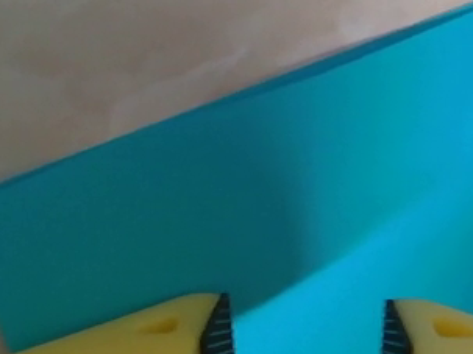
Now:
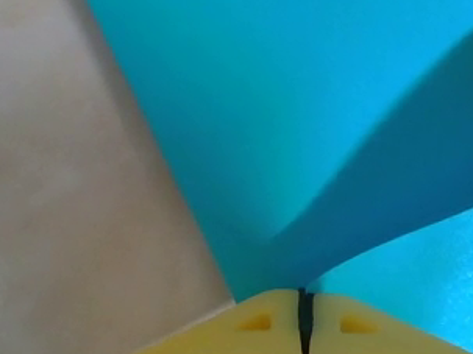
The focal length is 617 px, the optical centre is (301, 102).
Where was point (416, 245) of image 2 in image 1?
out of view
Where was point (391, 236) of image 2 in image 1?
out of view
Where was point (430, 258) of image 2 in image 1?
out of view
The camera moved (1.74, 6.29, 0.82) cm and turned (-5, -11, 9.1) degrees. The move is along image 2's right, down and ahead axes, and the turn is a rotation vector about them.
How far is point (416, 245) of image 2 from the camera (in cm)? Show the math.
Match in image 1: out of view, so can't triangulate
Depth ≈ 11.3 cm
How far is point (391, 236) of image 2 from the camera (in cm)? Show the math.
Match in image 1: out of view, so can't triangulate
Depth ≈ 11.0 cm
